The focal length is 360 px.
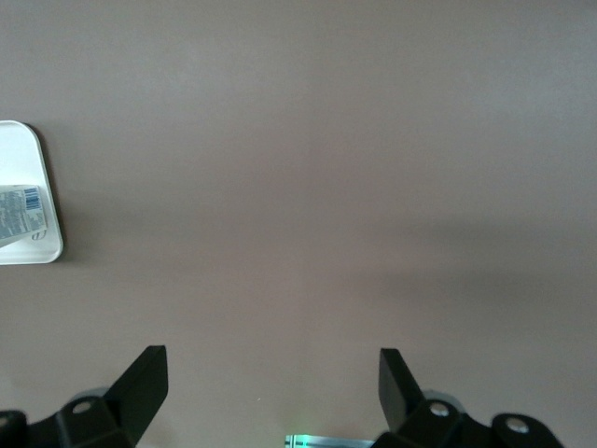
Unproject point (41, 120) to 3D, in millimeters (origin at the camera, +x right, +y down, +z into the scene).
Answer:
(-384, -155, 530)

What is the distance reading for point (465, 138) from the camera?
19.52 inches

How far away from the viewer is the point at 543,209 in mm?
512

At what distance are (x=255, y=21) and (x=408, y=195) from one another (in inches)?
12.47

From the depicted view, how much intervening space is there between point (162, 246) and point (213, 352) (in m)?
0.20

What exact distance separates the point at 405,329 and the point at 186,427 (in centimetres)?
43.2

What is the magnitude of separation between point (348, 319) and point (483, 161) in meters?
0.31

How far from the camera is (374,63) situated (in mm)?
481

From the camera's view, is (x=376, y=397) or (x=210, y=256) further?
(x=376, y=397)

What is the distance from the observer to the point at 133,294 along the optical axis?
0.59m

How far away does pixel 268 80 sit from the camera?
495 millimetres

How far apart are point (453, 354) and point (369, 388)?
149 millimetres

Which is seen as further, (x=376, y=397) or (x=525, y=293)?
(x=376, y=397)

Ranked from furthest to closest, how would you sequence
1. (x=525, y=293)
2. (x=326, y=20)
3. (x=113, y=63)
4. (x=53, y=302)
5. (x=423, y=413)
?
(x=53, y=302), (x=525, y=293), (x=113, y=63), (x=326, y=20), (x=423, y=413)

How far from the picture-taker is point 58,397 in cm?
65.3

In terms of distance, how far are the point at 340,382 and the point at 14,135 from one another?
63.9cm

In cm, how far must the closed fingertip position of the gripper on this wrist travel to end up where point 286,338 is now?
44.6

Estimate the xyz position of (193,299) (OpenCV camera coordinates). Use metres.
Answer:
(-0.174, 0.120, 0.585)

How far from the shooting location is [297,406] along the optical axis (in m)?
0.62

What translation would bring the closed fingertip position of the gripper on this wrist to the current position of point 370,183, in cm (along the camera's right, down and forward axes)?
(11.1, -12.0, 35.6)

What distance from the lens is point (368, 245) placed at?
543 mm

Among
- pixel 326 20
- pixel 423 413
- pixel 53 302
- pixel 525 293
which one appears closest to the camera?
pixel 423 413

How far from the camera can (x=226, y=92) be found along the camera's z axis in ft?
1.65

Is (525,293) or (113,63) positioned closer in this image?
(113,63)

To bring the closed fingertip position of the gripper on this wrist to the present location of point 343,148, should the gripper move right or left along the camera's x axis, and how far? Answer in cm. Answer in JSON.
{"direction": "right", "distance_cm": 7.1}

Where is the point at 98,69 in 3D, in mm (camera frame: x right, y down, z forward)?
(-287, -221, 506)

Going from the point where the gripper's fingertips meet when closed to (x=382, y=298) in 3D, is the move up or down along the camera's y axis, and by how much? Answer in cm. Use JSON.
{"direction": "down", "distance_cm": 5.4}
